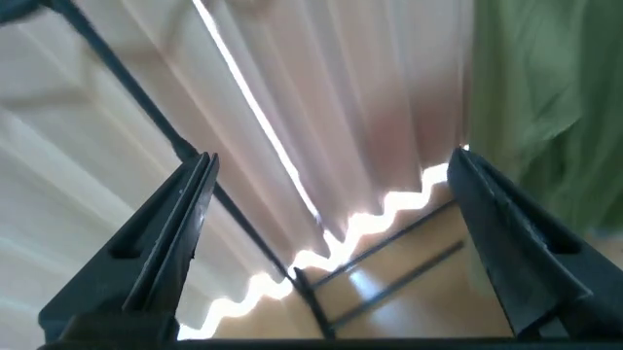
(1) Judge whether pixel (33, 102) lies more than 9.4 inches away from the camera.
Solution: yep
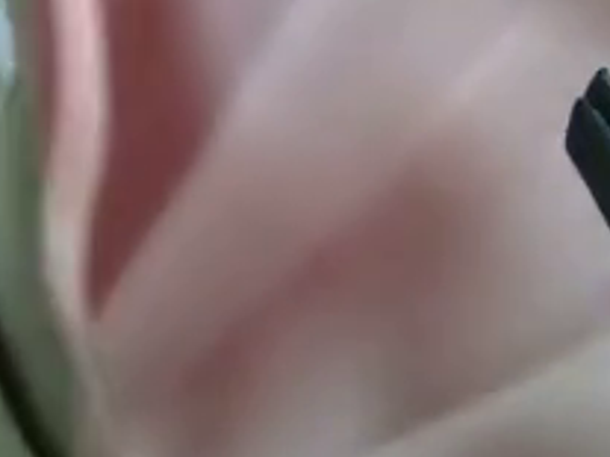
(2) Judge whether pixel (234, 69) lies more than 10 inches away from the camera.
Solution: yep
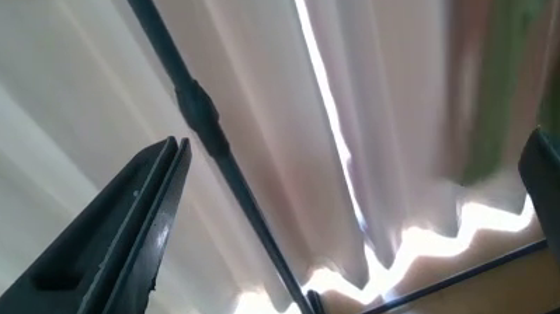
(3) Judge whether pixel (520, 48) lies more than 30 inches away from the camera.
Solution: nope
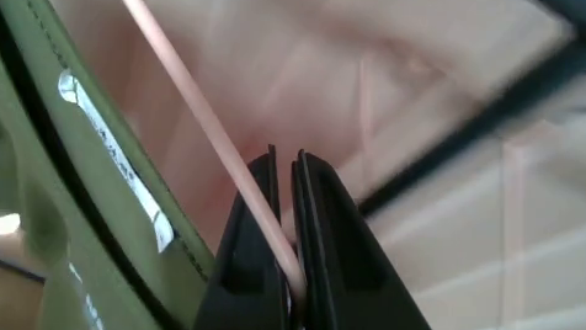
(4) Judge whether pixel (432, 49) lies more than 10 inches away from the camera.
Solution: yep
